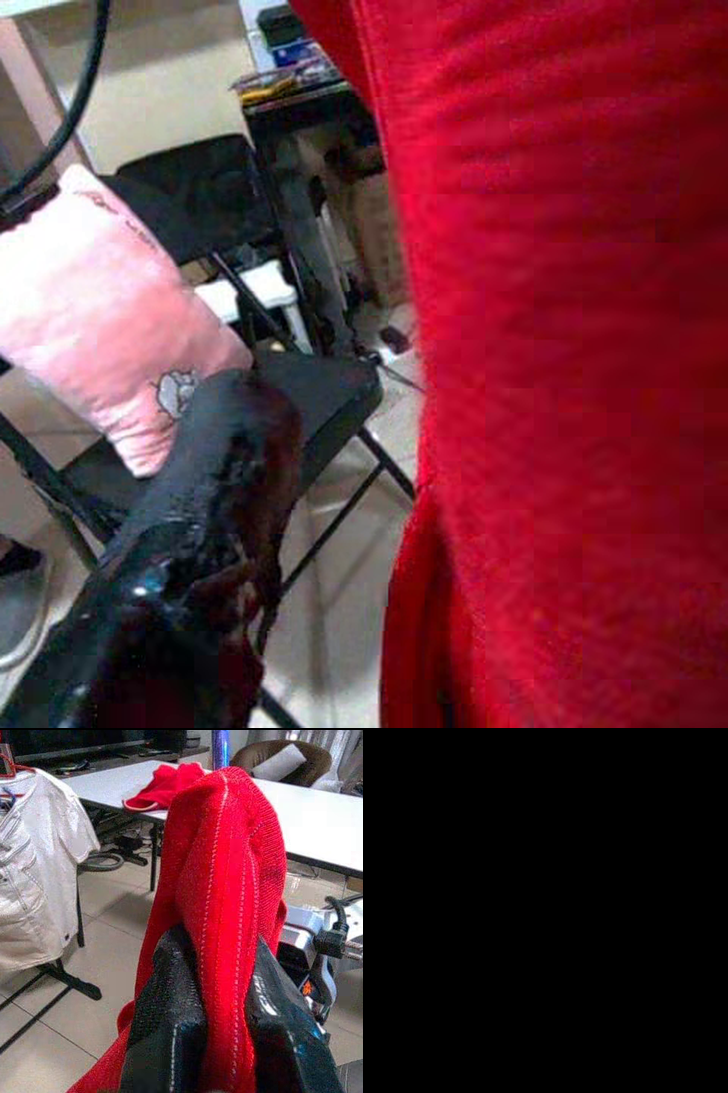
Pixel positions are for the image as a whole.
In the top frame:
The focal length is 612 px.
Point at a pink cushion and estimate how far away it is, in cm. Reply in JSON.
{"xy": [70, 311], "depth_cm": 75.4}
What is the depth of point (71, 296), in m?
0.758
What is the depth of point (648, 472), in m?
0.068
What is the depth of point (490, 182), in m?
0.068
